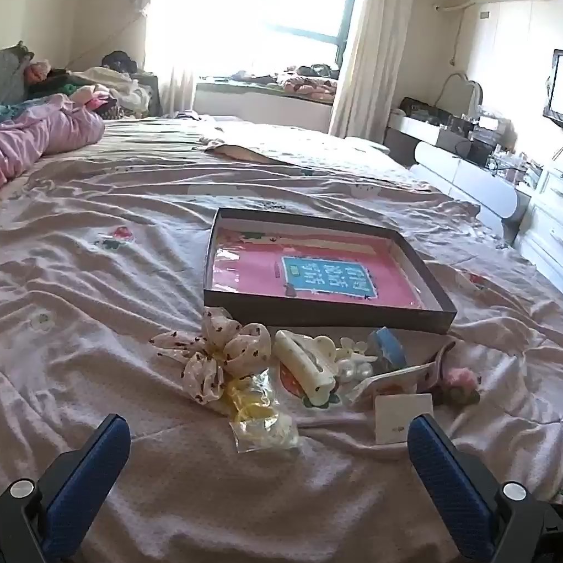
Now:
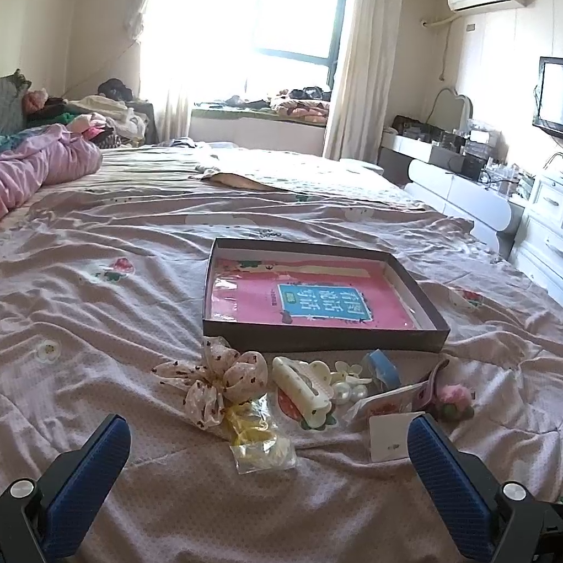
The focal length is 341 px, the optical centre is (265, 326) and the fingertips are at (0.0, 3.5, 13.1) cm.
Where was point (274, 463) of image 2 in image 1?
[275, 442]
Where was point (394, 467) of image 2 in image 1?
[398, 451]
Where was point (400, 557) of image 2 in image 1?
[401, 544]
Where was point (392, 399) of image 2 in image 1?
[397, 379]
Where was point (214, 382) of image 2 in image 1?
[214, 354]
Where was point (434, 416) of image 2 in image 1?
[438, 401]
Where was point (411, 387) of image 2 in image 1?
[416, 368]
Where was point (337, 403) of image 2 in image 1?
[341, 381]
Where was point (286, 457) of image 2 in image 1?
[288, 436]
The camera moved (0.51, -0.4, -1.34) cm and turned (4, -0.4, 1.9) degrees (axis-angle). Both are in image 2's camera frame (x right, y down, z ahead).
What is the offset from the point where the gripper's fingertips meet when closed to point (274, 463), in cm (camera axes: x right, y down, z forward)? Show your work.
Same point in image 1: (275, 442)
Lens distortion: small
With the camera's turn undone = (275, 442) rotated by (-4, 0.4, -1.9) degrees = (282, 469)
Shift in x = 282 − 274 = 8 px, too small to triangulate
Estimated depth ≈ 23.5 cm
Right of the camera ≈ 0.6 cm
Down from the camera ≈ 10.0 cm
From the fingertips = (right, down, depth) − fingertips = (0.6, 10.0, 23.5) − (0.0, 3.5, 13.1) = (0.6, 6.5, 10.4) cm
Is that point where the fingertips would close? no
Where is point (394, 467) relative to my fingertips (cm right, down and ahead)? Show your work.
Same point in image 1: (398, 451)
Lens distortion: noticeable, but triangulation still works here
With the camera's turn undone = (398, 451) rotated by (-4, 0.4, -1.9) degrees = (409, 474)
Shift in x = 409 − 394 = 15 px
Pixels from centre = 409 − 265 = 144 px
Depth = (focal length × move right − pixels from centre × move ahead) / shift = (341 × 0.51 − 144 × (-1.34)) / 15 = (173.91 − (-192.96)) / 15 = 366.87 / 15 = 24.5 cm
Right of the camera ≈ 10.4 cm
Down from the camera ≈ 11.5 cm
From the fingertips = (right, down, depth) − fingertips = (10.4, 11.5, 24.5) − (0.0, 3.5, 13.1) = (10.4, 8.0, 11.4) cm
Is that point where the fingertips would close? no
